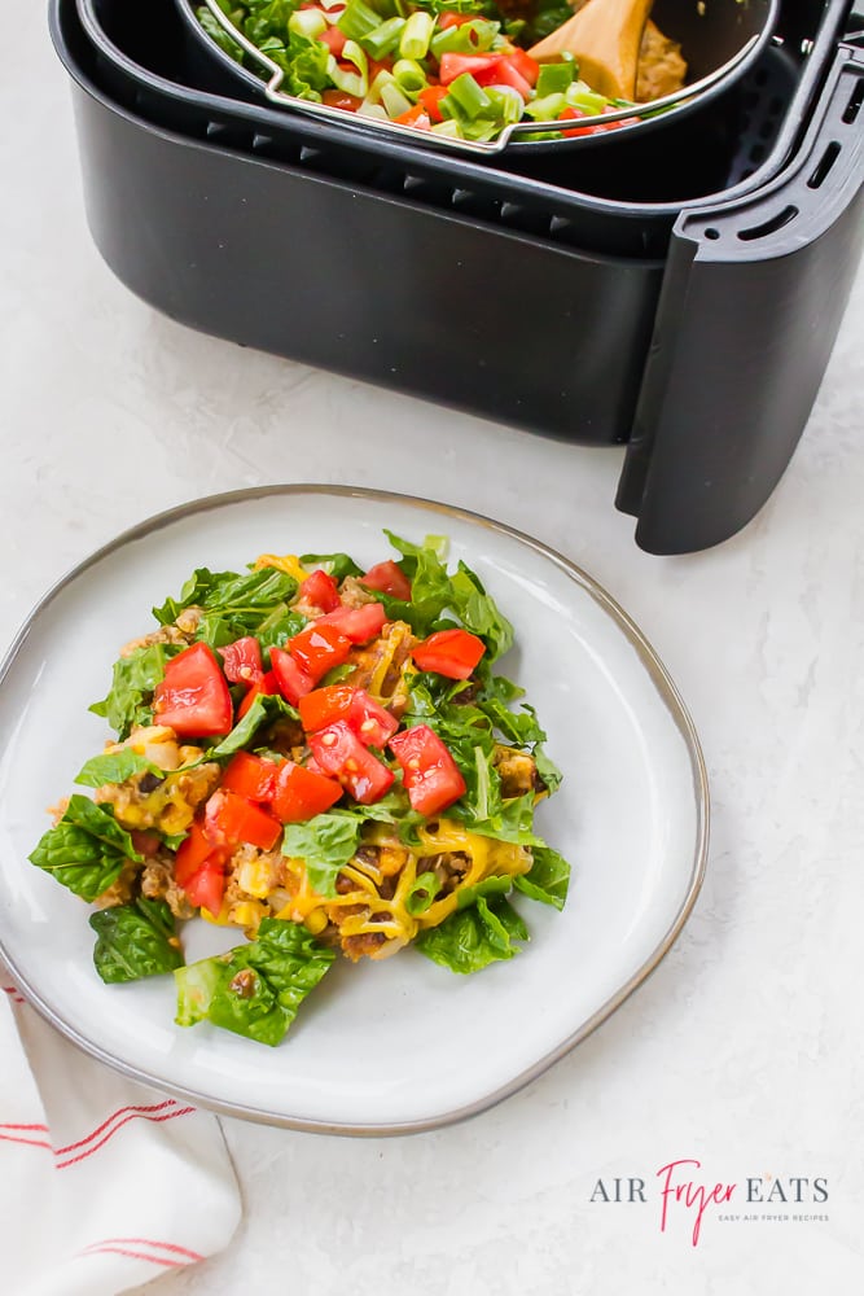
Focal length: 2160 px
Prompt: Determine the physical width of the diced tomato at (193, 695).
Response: 1.0 in, roughly.

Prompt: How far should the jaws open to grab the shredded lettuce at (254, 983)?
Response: Close to 1.3 in.

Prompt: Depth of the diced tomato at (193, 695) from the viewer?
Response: 28.4 in, roughly.

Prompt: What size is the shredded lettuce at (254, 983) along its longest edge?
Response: It measures roughly 2.1 in.

